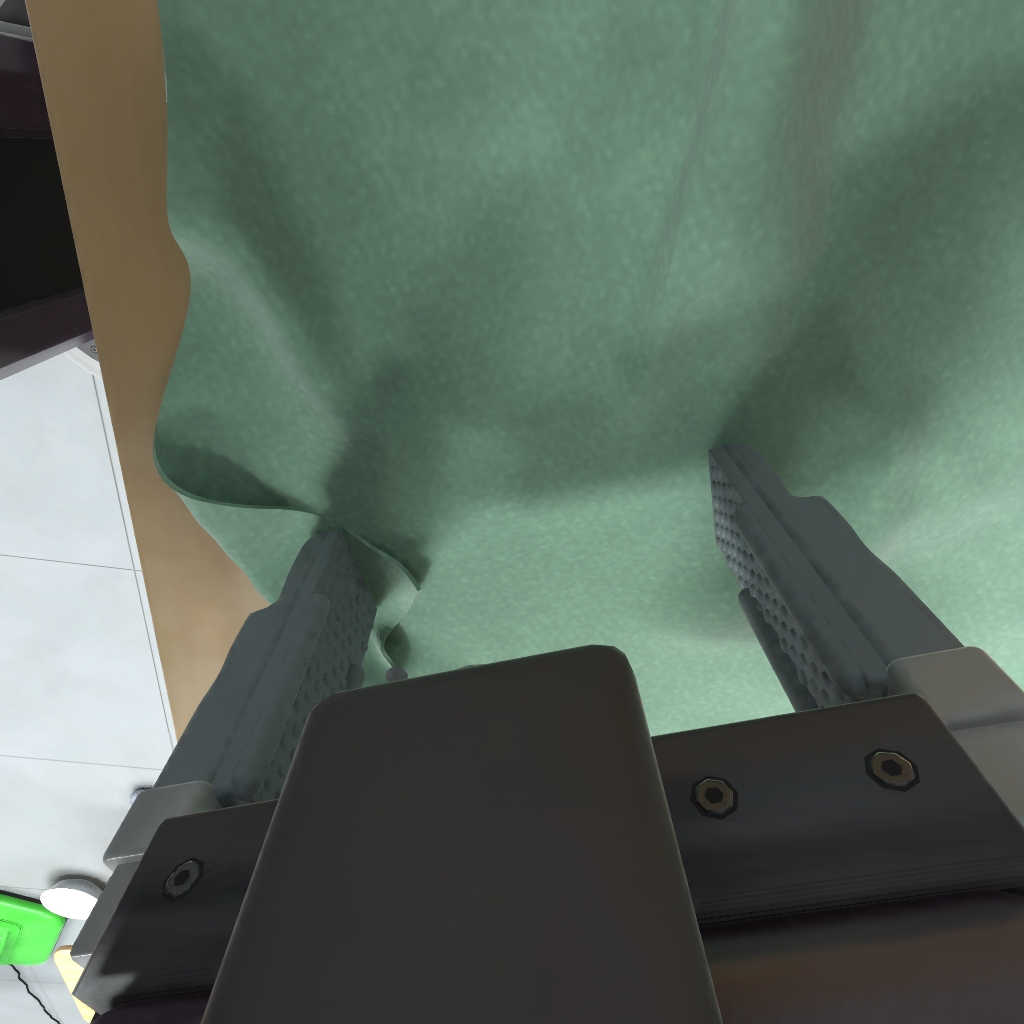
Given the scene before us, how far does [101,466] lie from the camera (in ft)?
3.332

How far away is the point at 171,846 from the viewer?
73 millimetres

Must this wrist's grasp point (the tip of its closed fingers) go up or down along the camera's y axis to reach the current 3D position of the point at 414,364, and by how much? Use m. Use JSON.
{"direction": "up", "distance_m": 0.039}

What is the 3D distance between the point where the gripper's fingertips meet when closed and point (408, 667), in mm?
57

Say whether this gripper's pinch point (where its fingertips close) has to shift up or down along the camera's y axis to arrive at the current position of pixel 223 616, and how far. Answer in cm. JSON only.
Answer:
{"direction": "down", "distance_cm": 2.5}

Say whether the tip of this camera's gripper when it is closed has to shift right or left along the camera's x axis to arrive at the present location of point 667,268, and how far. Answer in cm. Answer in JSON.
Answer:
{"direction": "right", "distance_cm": 2.6}

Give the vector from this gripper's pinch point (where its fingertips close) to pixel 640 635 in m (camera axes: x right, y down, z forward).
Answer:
(0.033, 0.030, 0.018)

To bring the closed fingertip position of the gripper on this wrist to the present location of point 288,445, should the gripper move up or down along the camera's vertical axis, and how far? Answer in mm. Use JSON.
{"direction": "up", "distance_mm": 22}

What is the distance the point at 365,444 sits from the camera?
0.142 metres

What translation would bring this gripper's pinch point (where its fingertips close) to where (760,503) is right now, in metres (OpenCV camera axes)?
(0.046, -0.008, -0.037)

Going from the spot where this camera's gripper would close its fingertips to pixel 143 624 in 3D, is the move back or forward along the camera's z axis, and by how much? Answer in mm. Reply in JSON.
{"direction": "forward", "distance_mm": 1037}

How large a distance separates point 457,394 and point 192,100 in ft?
0.233

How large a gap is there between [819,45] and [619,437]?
78mm

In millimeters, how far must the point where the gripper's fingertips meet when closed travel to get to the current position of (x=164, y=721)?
1494

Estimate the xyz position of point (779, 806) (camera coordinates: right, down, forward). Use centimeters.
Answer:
(2.7, 3.0, 6.0)

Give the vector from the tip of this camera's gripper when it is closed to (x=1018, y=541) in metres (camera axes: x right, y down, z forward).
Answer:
(0.132, 0.002, 0.003)

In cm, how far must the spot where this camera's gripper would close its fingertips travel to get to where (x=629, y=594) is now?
3.5

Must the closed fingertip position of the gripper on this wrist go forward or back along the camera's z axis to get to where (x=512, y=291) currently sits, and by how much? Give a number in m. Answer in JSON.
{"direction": "back", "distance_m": 0.031}

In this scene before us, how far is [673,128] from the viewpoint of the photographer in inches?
4.38

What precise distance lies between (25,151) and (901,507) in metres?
0.633
